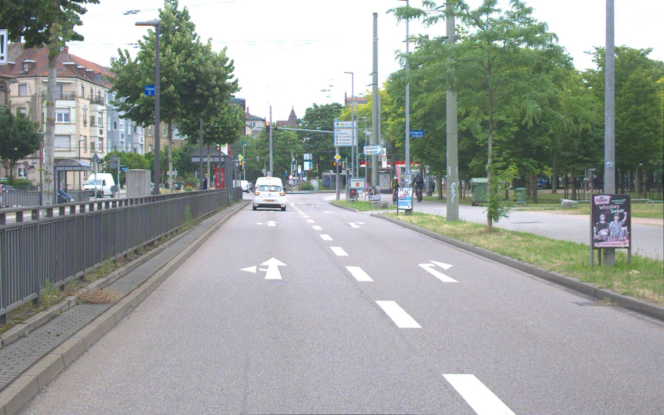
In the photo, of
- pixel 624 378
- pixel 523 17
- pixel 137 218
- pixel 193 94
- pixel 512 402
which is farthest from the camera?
pixel 193 94

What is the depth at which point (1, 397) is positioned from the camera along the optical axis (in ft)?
23.8

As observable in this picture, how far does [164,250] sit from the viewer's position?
816 inches

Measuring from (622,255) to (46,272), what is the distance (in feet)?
35.6

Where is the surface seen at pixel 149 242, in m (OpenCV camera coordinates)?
(-3.05, 0.67, 20.06)

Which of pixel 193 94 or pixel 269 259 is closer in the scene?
pixel 269 259

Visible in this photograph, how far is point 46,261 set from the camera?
37.1 ft

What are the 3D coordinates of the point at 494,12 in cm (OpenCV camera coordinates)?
(405, -467, 2925)

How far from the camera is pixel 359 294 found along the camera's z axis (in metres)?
15.7

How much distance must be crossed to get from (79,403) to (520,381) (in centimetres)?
336

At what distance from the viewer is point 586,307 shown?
1478cm

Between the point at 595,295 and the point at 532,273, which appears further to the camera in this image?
the point at 532,273

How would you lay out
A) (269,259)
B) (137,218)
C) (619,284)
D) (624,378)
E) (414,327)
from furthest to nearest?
(269,259)
(137,218)
(619,284)
(414,327)
(624,378)

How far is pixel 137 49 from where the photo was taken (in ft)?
114

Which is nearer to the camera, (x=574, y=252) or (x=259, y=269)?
(x=259, y=269)

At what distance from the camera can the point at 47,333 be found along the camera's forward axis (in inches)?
396

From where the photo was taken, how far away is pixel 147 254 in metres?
19.2

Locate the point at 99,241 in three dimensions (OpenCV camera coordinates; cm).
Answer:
(-285, 46, 1461)

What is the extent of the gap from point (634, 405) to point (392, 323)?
479cm

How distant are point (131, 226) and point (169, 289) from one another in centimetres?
226

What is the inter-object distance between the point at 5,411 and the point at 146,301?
7.06 m

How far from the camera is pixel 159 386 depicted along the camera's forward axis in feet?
27.5

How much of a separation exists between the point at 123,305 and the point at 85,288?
673 mm
